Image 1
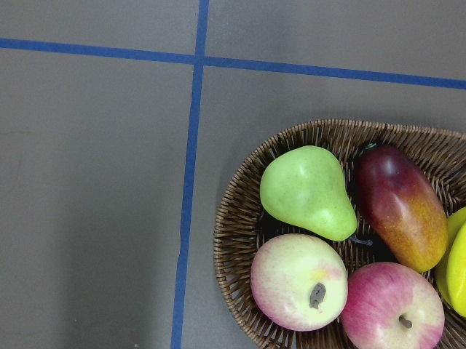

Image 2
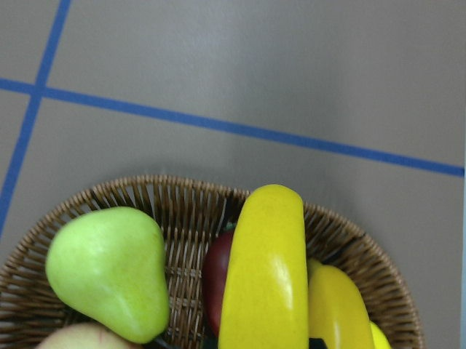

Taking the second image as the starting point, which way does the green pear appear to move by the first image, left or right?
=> right
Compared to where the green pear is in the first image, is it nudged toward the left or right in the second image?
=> left
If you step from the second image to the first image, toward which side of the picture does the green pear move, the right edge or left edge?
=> right edge
